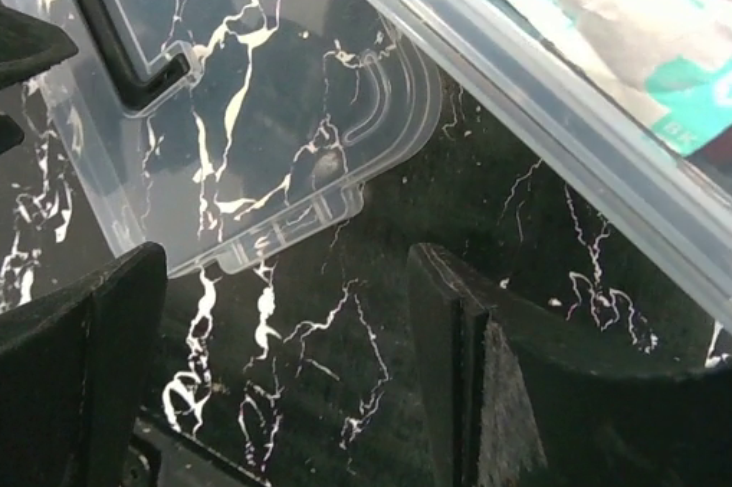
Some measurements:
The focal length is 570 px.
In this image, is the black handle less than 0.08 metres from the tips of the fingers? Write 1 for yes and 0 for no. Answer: 0
